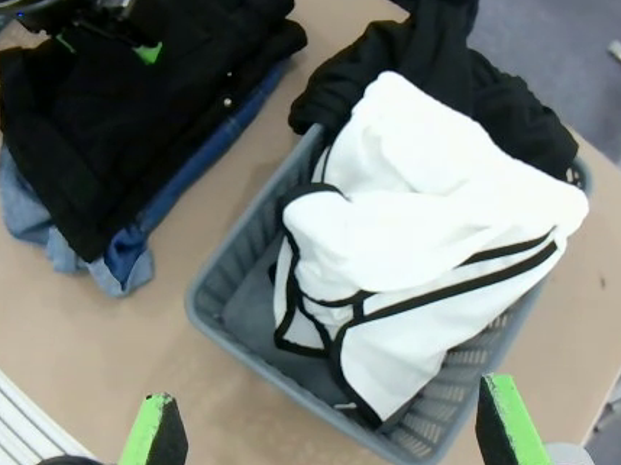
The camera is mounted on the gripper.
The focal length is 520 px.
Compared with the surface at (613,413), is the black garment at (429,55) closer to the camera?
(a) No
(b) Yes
b
